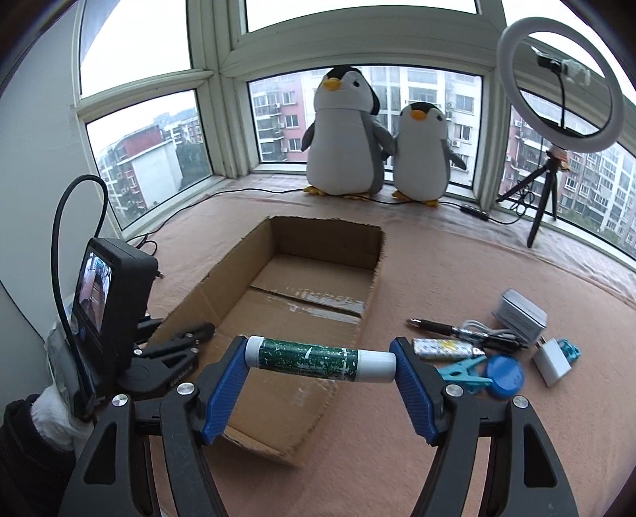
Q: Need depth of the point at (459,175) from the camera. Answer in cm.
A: 49.0
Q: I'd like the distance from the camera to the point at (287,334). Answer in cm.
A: 25.8
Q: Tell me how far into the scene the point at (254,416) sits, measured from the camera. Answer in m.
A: 0.188
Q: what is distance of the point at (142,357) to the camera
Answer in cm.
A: 14.8
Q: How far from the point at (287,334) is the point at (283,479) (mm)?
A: 150
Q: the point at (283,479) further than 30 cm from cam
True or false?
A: false
